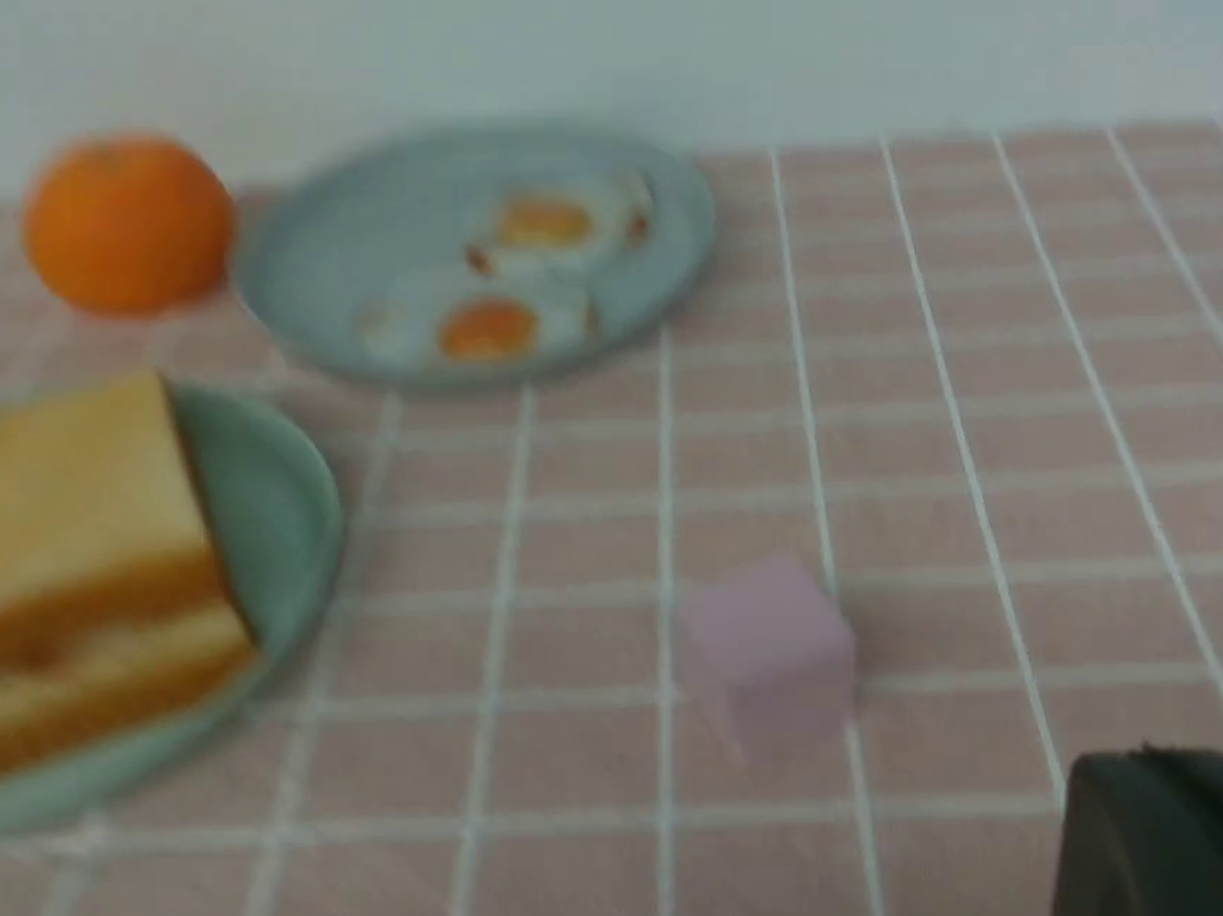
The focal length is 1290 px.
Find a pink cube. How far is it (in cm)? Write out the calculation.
Position in the image: (761, 629)
Edges: (727, 578), (806, 736)
Span in the image = √((806 - 727)² + (736 - 578)²) = 177 px
True span ≈ 4.4 cm
Distance = focal length · true span / span in the image = 1290 · 4.4 / 177 = 32.1 cm
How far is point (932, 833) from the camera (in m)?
0.304
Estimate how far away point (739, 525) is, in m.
0.392
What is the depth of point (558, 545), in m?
0.392
